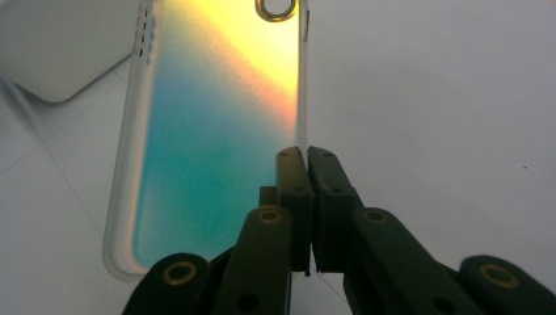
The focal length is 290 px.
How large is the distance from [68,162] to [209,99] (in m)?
0.203

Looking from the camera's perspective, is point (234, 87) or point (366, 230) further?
point (234, 87)

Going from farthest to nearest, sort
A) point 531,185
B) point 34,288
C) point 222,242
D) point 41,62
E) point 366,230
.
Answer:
point 41,62 → point 34,288 → point 531,185 → point 222,242 → point 366,230

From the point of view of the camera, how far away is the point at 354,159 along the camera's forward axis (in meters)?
0.208

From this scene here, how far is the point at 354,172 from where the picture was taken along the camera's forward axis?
20.3 cm

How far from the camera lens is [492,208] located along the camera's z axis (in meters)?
0.178

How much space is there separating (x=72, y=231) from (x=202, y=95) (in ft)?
0.593

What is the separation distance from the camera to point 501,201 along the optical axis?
0.179 metres

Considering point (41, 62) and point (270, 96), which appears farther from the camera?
point (41, 62)

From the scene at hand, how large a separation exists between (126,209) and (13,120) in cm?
27.1

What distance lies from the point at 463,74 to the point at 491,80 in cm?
2.0

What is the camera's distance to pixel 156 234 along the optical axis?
0.345ft

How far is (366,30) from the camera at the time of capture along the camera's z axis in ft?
0.857

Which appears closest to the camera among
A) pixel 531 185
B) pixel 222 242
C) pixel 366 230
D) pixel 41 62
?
pixel 366 230

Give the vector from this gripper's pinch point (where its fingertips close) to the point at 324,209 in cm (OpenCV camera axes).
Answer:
(0.3, 0.7, -4.1)

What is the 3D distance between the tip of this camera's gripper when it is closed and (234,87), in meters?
0.045

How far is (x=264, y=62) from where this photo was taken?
123mm

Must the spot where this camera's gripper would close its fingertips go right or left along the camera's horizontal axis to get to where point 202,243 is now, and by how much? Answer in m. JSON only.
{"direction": "left", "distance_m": 0.036}

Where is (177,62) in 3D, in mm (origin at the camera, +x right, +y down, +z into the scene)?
(-44, -42, 126)

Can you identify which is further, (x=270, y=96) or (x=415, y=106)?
(x=415, y=106)

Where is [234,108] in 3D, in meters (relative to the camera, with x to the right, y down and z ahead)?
(-0.018, -0.020, 0.116)

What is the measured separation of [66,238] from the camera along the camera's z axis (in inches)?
8.53

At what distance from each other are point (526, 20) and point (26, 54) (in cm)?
41.2

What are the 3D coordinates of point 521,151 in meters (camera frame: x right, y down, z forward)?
(0.165, -0.004, 0.191)

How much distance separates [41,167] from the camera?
0.820 ft

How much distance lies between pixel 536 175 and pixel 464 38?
0.126 metres

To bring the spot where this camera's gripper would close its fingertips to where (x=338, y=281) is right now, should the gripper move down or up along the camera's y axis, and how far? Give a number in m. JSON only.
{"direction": "down", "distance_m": 0.070}
